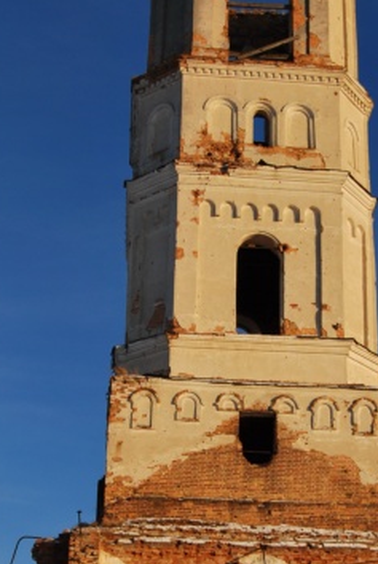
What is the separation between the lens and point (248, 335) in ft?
57.4

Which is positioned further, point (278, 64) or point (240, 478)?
point (278, 64)

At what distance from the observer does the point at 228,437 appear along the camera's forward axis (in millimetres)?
16511

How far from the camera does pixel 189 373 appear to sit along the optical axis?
1719cm

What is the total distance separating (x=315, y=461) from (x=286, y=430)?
624 mm

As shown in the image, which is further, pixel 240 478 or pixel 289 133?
pixel 289 133

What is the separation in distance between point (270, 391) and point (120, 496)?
9.18 feet

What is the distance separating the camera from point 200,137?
19.2m

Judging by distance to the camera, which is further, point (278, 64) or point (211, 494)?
point (278, 64)

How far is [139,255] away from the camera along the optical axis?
1877 cm

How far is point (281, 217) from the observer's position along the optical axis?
61.0 ft

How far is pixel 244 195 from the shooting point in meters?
18.7

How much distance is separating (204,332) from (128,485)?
277 centimetres

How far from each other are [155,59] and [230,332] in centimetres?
585

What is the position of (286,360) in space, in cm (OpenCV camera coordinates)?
(151, 122, 1738)

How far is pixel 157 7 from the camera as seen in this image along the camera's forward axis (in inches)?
838

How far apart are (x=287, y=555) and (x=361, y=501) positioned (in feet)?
5.04

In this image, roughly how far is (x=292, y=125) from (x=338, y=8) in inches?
111

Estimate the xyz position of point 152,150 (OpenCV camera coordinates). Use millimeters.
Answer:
(-623, -2236, 19679)

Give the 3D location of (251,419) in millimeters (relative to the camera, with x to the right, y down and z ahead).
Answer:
(954, 2114, 17164)

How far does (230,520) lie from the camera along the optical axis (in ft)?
52.0
